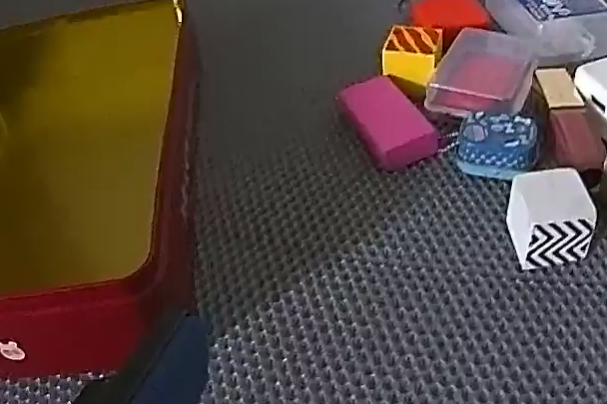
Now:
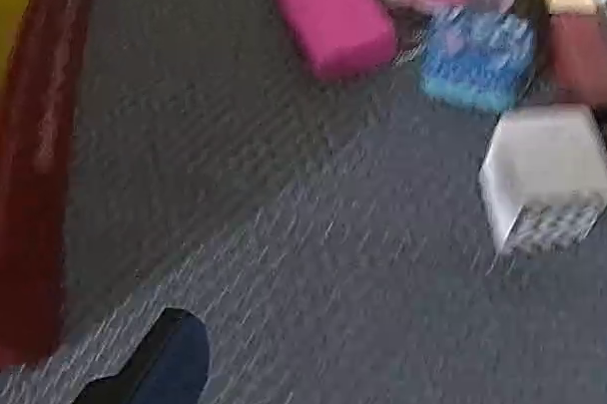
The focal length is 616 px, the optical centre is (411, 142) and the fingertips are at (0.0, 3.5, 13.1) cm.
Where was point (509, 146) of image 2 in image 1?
[520, 193]
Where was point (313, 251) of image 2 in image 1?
[384, 282]
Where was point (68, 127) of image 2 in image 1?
[192, 202]
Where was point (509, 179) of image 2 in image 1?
[522, 217]
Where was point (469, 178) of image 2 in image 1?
[497, 225]
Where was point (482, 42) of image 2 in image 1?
[500, 130]
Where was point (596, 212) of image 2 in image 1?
[589, 237]
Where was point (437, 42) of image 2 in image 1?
[467, 135]
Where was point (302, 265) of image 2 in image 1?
[374, 292]
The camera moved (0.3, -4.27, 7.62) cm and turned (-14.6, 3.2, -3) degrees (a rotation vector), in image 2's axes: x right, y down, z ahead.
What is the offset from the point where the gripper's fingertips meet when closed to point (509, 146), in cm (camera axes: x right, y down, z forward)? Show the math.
Same point in image 1: (520, 193)
Lens distortion: small
With the camera's turn undone = (520, 193) rotated by (14.6, -3.2, 3) degrees = (487, 40)
Disparity in y = 40 − 146 = -106 px
Pixels from centre = 40 − 142 = -102 px
Depth = (focal length × move down − pixels from centre × move ahead) ÷ disparity = (616 × (-4.27) − (-102) × 7.62) ÷ (-106) = (-2630.32 − (-777.24)) ÷ (-106) = -1853.08 ÷ (-106) = 17.5 cm
Right of the camera = (x − centre x) × depth ÷ focal length = (509 − 411) × 17.5 ÷ 616 = 2.8 cm
Down from the camera = (y − centre y) × depth ÷ focal length = (146 − 142) × 17.5 ÷ 616 = 0.1 cm
From the fingertips = (right, down, depth) − fingertips = (2.8, 0.1, 17.5) − (0.0, 3.5, 13.1) = (2.8, -3.4, 4.4) cm
Between the fingers? no
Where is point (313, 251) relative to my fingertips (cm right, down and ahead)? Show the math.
Same point in image 1: (384, 282)
Lens distortion: small
With the camera's turn undone = (384, 282) rotated by (14.6, -3.2, 3) degrees = (347, 121)
Disparity in y = 121 − 251 = -130 px
Pixels from centre = 121 − 142 = -21 px
Depth = (focal length × move down − pixels from centre × move ahead) ÷ disparity = (616 × (-4.27) − (-21) × 7.62) ÷ (-130) = (-2630.32 − (-160.02)) ÷ (-130) = -2470.3 ÷ (-130) = 19.0 cm
Right of the camera = (x − centre x) × depth ÷ focal length = (313 − 411) × 19.0 ÷ 616 = -3.0 cm
Down from the camera = (y − centre y) × depth ÷ focal length = (251 − 142) × 19.0 ÷ 616 = 3.4 cm
From the fingertips = (right, down, depth) − fingertips = (-3.0, 3.4, 19.0) − (0.0, 3.5, 13.1) = (-3.0, -0.1, 5.9) cm
Between the fingers? no
